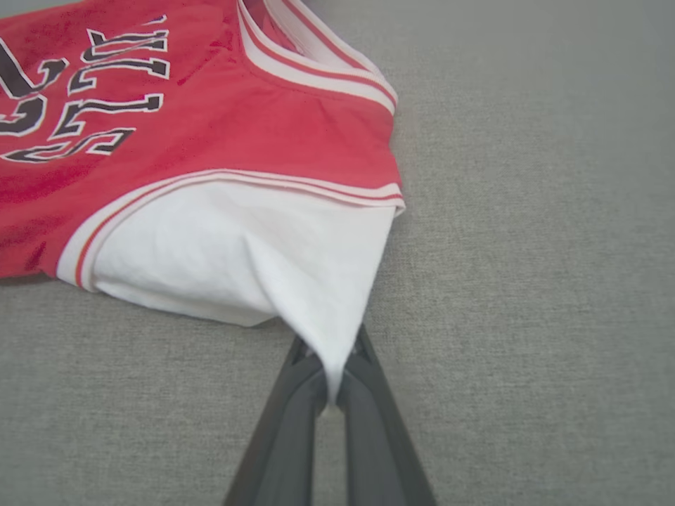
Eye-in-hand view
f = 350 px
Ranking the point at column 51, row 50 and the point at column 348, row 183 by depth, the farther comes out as the point at column 51, row 50.
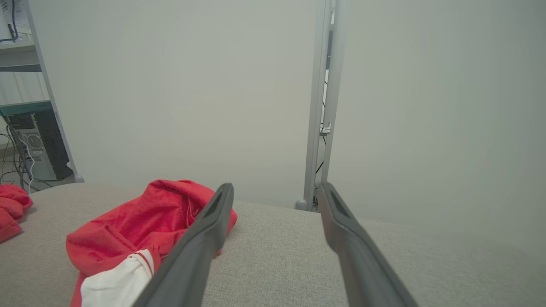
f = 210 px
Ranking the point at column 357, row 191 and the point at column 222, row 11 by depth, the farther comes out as the point at column 357, row 191.
